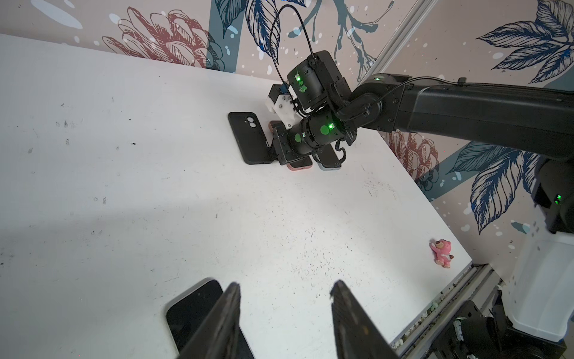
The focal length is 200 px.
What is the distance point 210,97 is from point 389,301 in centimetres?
58.2

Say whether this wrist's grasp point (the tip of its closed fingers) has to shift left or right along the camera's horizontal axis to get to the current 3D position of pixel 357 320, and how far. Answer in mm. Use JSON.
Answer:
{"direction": "right", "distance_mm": 25}

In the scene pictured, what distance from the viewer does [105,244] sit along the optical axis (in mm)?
268

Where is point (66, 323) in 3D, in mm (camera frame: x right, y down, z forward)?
(-237, 151, 218)

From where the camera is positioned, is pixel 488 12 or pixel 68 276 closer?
pixel 68 276

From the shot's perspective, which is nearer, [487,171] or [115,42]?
[115,42]

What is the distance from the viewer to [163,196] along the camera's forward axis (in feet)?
1.088

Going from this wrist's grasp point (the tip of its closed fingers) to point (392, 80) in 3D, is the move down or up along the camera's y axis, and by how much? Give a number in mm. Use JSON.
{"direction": "up", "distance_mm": 168}

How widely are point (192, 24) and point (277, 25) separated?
22.7 centimetres

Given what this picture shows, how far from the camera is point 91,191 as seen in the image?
0.294 metres

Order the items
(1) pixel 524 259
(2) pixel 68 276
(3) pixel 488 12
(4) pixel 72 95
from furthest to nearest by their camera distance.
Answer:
(3) pixel 488 12 → (4) pixel 72 95 → (1) pixel 524 259 → (2) pixel 68 276

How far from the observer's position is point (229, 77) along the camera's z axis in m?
0.592

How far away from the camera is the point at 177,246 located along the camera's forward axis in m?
0.301

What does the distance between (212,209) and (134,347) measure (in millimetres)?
183

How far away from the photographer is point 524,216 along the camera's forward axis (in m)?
0.533

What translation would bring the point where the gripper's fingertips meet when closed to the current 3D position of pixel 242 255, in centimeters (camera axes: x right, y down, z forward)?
(-7.0, 7.3, 23.8)

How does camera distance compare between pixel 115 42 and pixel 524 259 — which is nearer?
pixel 524 259

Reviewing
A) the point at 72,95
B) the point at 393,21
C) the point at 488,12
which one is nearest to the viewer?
the point at 72,95

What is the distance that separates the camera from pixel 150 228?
300 millimetres

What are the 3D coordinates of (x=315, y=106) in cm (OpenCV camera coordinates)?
(4.7, -10.1, 31.7)

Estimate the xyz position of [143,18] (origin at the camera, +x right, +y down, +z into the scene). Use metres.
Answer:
(-0.316, -0.324, 0.447)

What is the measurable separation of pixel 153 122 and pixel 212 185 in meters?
0.171

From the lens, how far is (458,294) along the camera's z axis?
1.651 feet

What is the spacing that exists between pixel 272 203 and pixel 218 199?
10.5 cm

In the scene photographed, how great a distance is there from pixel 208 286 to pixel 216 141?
0.270 meters

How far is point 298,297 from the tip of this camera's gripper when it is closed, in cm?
27.5

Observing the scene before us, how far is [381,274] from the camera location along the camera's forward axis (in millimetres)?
425
